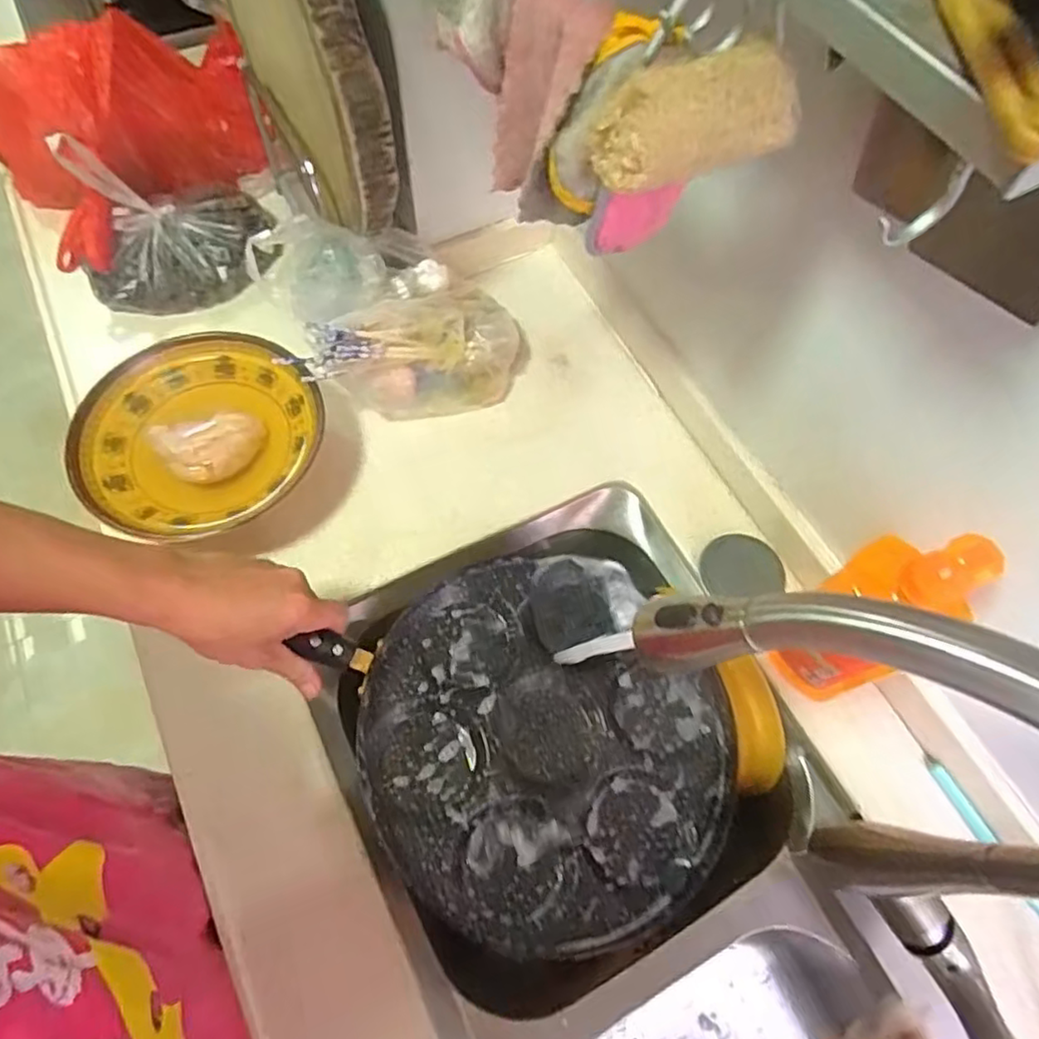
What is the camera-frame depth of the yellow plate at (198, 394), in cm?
64.4
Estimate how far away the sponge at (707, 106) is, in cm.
33.3
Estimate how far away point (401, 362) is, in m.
0.66
